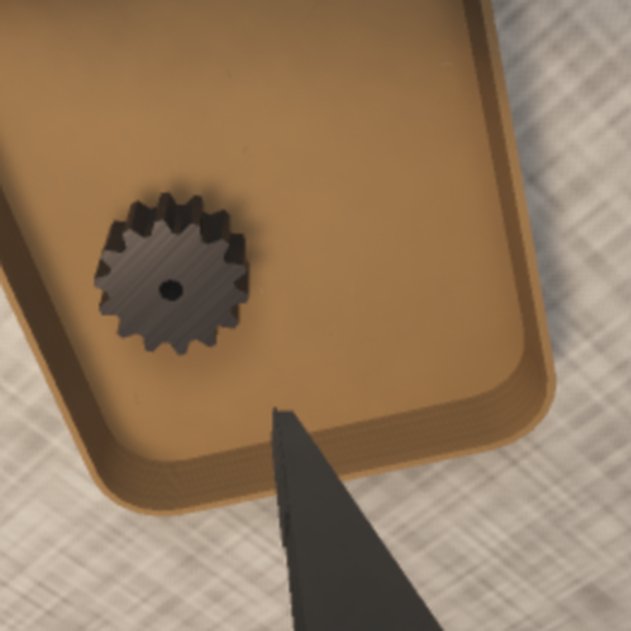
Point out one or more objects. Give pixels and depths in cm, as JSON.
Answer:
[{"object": "tray", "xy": [266, 99], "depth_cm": 27.3}, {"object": "gear", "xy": [181, 258], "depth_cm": 27.7}]

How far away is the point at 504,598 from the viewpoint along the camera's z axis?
406mm

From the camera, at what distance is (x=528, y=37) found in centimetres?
27.2

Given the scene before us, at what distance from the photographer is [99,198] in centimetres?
28.7

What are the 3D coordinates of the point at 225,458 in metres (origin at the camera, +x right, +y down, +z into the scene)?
(-0.035, 0.055, 0.345)

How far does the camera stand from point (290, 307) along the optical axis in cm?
31.6

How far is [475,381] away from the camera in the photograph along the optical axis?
1.111 feet

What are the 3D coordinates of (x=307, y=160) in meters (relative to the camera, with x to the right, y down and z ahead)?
(-0.003, -0.051, 0.286)

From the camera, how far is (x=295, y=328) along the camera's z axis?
32.1 centimetres

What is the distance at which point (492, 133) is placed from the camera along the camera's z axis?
27.6 centimetres

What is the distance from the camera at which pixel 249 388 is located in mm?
334
